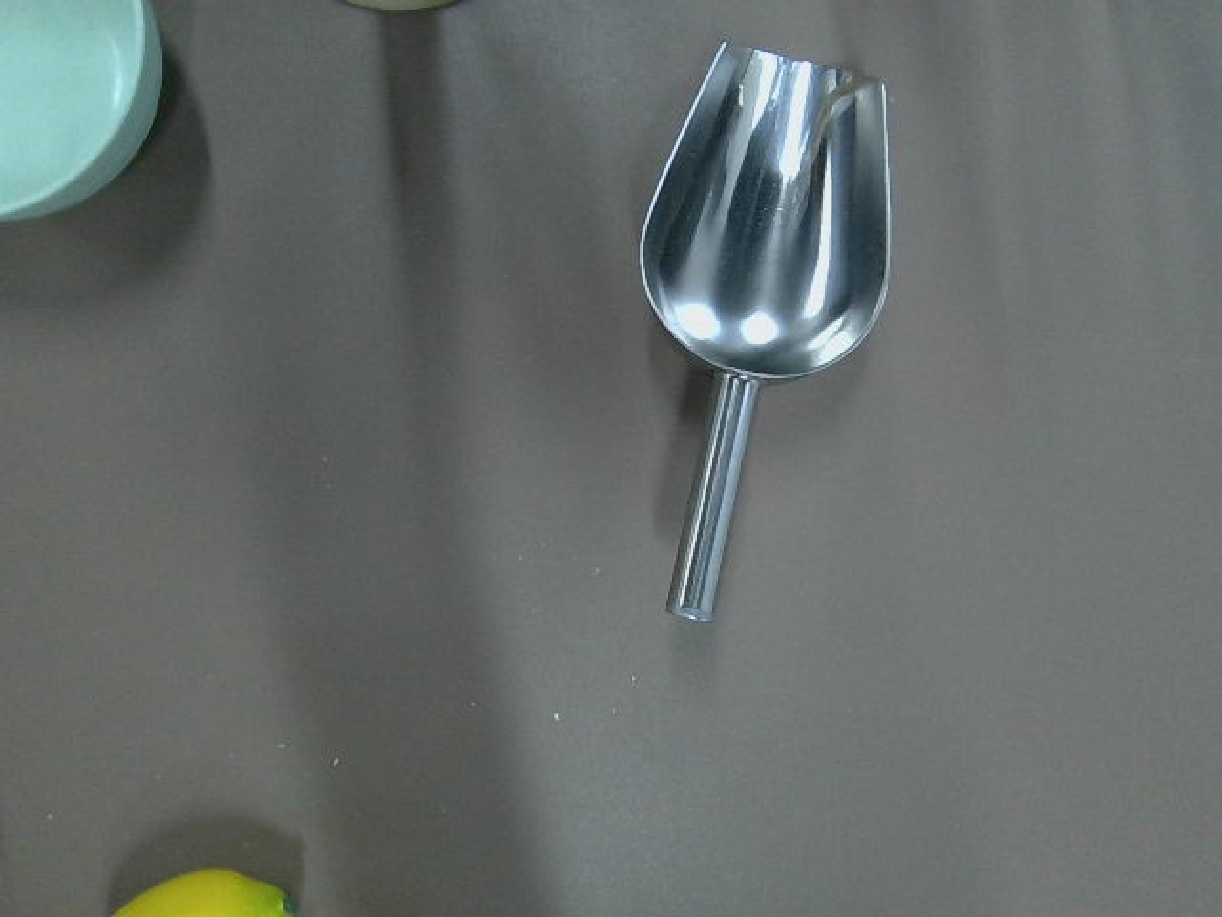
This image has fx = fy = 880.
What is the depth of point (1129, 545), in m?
0.383
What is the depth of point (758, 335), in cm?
35.2
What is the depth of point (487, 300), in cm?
37.8
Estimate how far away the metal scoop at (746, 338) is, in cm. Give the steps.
Physical size ≈ 23.4 cm
Opposite edges: (683, 615), (809, 64)
Size in the image = √((809 - 683)² + (615 - 64)²) = 565 px
Depth = focal length × physical size / size in the image = 880 × 23.4 / 565 = 36.4 cm
